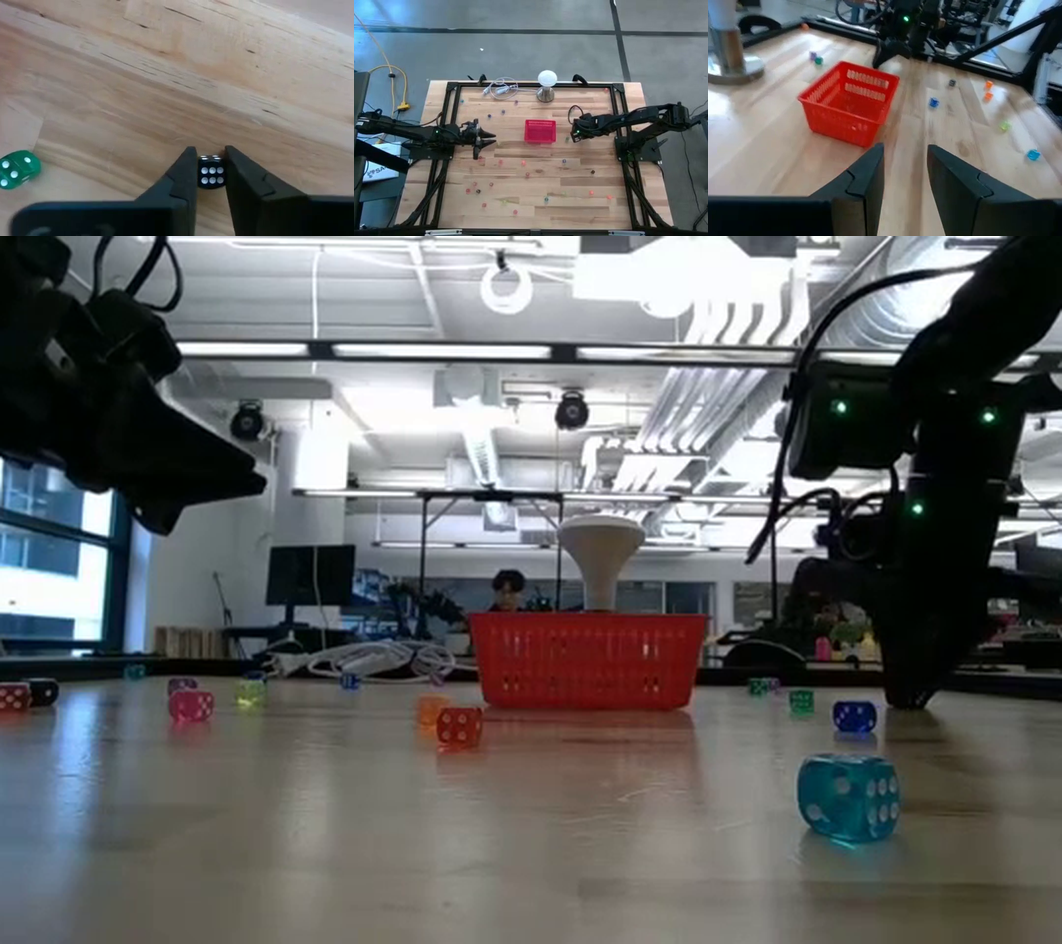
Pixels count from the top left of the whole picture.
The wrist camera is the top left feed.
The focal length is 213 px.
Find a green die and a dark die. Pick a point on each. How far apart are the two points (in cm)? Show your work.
Green die: pixel (16, 168), depth ≈ 9.6 cm
Dark die: pixel (210, 174), depth ≈ 9.9 cm
Gap across the image ≈ 9.0 cm
Depth gap = 9.9 - 9.6 = 0.3 cm
Total distance = sqrt(gap across the image^2 + depth gap^2) = sqrt(9.0^2 + 0.3^2) = 9.0 cm
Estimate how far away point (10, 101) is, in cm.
10.3
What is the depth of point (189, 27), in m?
0.11
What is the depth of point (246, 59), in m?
0.11
